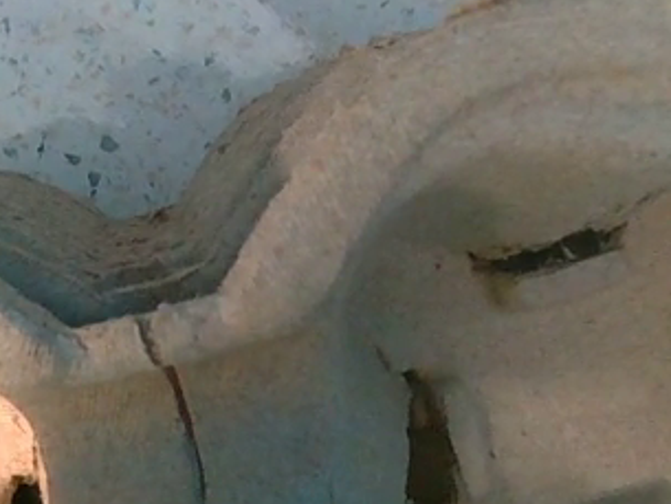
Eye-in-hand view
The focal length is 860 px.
> Depth of the spot at x=515, y=144 from the viewer (cm)? Tell me briefly.
7.7 cm, roughly.
> Depth of the spot at x=661, y=40 from the viewer (cm)? Tell me briefly.
7.5 cm, roughly.
> Depth of the spot at x=337, y=269 from the viewer (cm)? Tell me briefly.
7.4 cm, roughly.
> Depth of the spot at x=482, y=53 from the viewer (cm)? Tell me briefly.
7.2 cm, roughly.
> Depth of the spot at x=133, y=42 from the viewer (cm)? Tell me briefly.
19.3 cm, roughly.
> Depth of the spot at x=89, y=25 from the viewer (cm)? Tell me briefly.
19.1 cm, roughly.
> How far away from the viewer does the spot at x=577, y=84 sit (cm)? Tell me briefly.
Roughly 7.6 cm.
> Please compute the straight-line distance between the spot at x=515, y=144 and the spot at x=337, y=269. I need it in cm. Tell me briefly.
approx 1.9 cm
